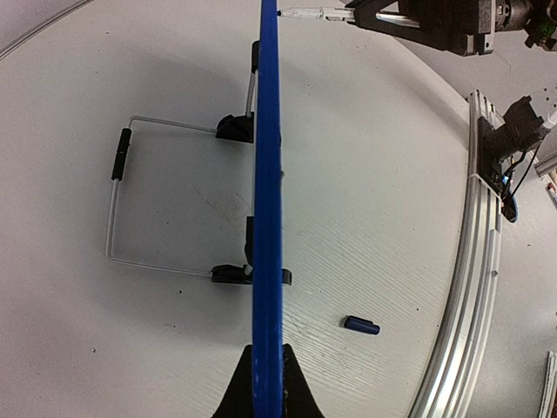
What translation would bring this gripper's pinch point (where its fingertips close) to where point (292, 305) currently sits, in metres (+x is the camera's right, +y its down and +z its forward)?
(0.021, 0.047, 0.184)

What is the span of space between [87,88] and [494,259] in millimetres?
638

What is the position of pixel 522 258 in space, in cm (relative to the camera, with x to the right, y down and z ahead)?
(49.6, 10.7, 43.1)

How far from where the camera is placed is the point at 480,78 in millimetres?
559

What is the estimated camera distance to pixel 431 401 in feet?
0.886

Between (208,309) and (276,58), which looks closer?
(276,58)

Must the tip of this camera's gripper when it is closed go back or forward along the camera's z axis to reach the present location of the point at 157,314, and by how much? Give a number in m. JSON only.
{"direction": "forward", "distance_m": 0.142}

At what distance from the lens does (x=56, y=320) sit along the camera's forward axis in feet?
0.661

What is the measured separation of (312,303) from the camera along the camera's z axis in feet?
0.931

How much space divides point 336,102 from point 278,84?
0.361m

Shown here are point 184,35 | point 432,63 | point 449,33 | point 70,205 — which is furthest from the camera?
point 432,63

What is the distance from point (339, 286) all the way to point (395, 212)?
0.133m

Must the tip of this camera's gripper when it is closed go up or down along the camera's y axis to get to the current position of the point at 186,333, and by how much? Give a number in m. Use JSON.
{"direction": "down", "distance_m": 0.063}

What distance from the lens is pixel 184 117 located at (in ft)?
1.044

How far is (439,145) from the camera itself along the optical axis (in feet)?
1.511

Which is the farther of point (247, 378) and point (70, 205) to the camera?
point (70, 205)

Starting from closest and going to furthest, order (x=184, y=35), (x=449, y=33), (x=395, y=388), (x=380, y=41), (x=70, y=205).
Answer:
(x=449, y=33)
(x=70, y=205)
(x=395, y=388)
(x=184, y=35)
(x=380, y=41)

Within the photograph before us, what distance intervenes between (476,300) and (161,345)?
41.3 centimetres

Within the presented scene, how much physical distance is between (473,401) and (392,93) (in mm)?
514

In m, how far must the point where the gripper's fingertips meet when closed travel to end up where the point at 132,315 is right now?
0.187

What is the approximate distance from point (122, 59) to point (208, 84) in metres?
0.125

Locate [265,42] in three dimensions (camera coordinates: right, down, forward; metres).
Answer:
(-0.002, -0.051, 0.084)

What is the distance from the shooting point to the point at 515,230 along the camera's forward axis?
45.1 cm

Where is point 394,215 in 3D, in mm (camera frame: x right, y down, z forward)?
(160, 15, 362)

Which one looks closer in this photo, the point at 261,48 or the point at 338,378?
the point at 261,48

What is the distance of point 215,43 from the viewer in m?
0.381

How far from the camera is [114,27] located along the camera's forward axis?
1.119 ft
